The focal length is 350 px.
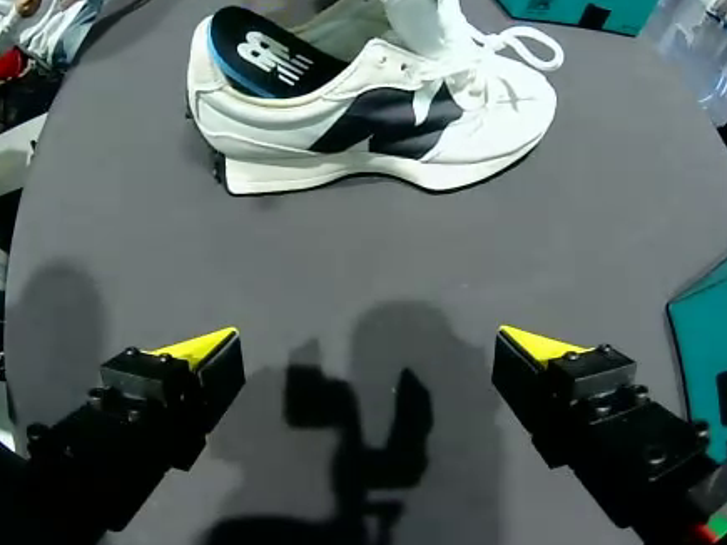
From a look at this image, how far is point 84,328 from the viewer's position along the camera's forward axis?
0.216 metres

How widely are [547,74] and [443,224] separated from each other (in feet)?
0.804

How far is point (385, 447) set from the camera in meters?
0.211

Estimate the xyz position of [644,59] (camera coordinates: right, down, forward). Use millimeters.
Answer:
(461, -316, 356)

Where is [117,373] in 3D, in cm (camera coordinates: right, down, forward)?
(-5.6, 2.6, 6.5)

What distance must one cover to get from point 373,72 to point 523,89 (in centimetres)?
13.3

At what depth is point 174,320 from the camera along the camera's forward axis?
0.226 metres

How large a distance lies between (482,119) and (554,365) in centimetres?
20.1

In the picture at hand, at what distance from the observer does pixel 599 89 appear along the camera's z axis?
0.318 meters

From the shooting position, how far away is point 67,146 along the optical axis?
0.261 m

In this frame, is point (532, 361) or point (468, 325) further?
point (468, 325)

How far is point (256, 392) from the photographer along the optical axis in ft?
0.711

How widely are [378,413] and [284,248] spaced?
0.426 feet

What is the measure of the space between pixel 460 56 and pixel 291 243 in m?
0.169

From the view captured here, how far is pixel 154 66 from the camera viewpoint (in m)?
0.295

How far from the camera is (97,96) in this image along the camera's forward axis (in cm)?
28.1

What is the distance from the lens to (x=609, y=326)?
0.777 ft

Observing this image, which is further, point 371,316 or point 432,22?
point 371,316

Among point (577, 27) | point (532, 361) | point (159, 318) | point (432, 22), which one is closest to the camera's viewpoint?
point (532, 361)

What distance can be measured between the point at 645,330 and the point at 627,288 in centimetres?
4.4

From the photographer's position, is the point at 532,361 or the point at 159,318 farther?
the point at 159,318

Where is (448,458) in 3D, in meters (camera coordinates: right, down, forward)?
(0.055, 0.127, 0.209)

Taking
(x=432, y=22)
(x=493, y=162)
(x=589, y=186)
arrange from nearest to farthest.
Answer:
(x=432, y=22), (x=493, y=162), (x=589, y=186)
